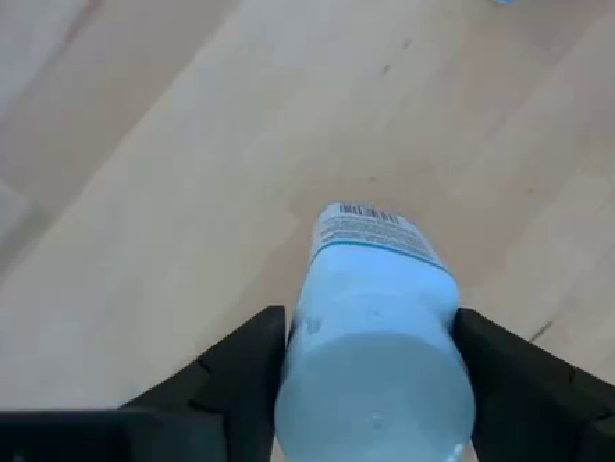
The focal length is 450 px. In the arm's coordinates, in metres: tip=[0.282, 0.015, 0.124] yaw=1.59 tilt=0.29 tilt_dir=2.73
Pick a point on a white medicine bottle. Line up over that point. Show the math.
White medicine bottle: at (373, 348)
Going straight down, the gripper lands at: (374, 331)
Gap right in the image ≈ -0.006 m
Gap up in the image ≈ 0.003 m
Image right, in the arm's axes = (cos(yaw), sin(yaw)) = (cos(1.59), sin(1.59)) = (-0.019, 1.000)
Image up, in the arm's axes = (-sin(yaw), cos(yaw)) = (-1.000, -0.019)
Move = gap right × image right + gap up × image up = -0.006 × (-0.019, 1.000) + 0.003 × (-1.000, -0.019) = (-0.003, -0.006) m
Target = tip + move = (0.282, 0.015) + (-0.003, -0.006) = (0.279, 0.009) m
Distance to move = √((-0.003)² + (-0.006)²) = 0.007 m
Lined up before the move (within 0.02 m)? 0.007 < 0.02, so yes
